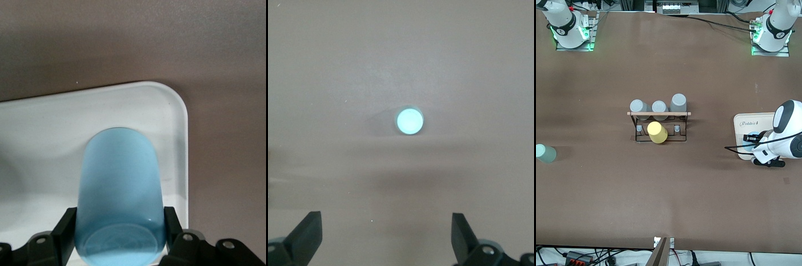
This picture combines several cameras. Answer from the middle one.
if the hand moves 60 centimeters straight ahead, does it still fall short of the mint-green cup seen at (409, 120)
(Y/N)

N

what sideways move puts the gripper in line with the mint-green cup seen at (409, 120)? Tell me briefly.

For the mint-green cup seen at (409, 120): 2.8 centimeters right.

